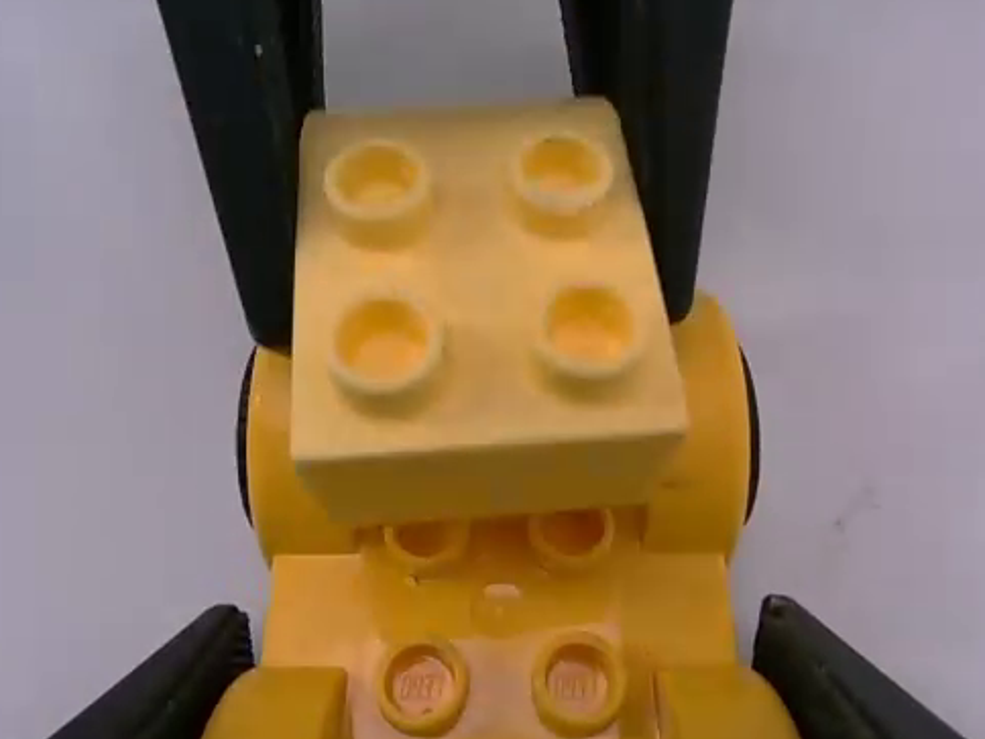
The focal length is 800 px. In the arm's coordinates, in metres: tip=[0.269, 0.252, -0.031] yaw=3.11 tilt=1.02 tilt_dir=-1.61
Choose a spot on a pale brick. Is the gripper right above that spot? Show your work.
Pale brick: at (487, 298)
Where the gripper would land: (498, 648)
Offset right in the picture ≈ -0.001 m
Offset up in the picture ≈ 0.021 m
Picture right, in the arm's axes = (cos(yaw), sin(yaw)) = (cos(3.11), sin(3.11)) = (-1.000, 0.032)
Picture up, in the arm's axes = (-sin(yaw), cos(yaw)) = (-0.032, -1.000)
Move = offset right * picture right + offset up * picture up = -0.001 * (-1.000, 0.032) + 0.021 * (-0.032, -1.000) = (0.000, -0.021) m
Target = tip + move = (0.269, 0.252) + (0.000, -0.021) = (0.269, 0.231) m
Length of the move = sqrt(0.000^2 + (-0.021)^2) = 0.021 m
Lined up (within 0.02 m)? 0.021 >= 0.02, so no
